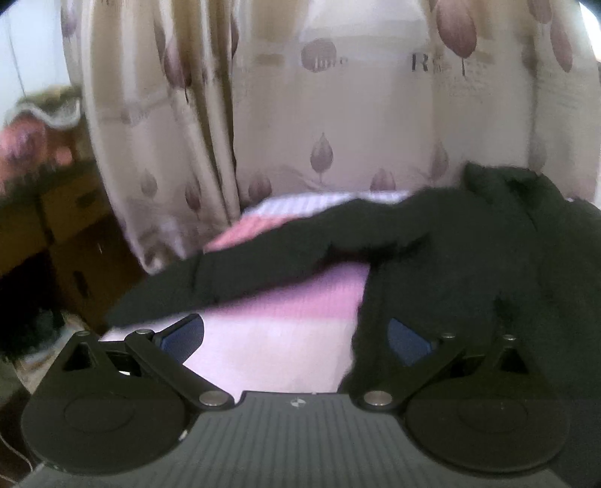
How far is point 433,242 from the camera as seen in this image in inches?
11.14

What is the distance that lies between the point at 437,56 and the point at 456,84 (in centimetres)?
6.3

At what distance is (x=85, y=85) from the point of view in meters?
0.52

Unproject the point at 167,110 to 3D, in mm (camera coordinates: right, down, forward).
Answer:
(-346, -369, 629)

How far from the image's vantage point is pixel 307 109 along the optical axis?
1.822 feet

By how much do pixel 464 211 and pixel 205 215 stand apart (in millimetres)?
655

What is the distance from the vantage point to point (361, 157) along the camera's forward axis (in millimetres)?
581

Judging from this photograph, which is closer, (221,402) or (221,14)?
(221,402)

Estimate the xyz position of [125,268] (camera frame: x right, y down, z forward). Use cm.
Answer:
(-51.9, 6.2, 73.9)

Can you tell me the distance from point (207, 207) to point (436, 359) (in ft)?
2.10

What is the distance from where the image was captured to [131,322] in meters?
0.27

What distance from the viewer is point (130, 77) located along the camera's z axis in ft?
1.92

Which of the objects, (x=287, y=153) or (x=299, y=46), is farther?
(x=287, y=153)

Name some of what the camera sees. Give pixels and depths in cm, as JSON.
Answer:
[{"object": "sleeve", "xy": [263, 255], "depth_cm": 31.7}, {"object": "large black garment", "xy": [451, 255], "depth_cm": 25.8}]

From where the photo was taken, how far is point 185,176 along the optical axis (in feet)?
2.37

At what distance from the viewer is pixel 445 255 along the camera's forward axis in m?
0.26

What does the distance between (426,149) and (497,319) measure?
432 millimetres

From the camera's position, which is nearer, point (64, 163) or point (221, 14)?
point (221, 14)
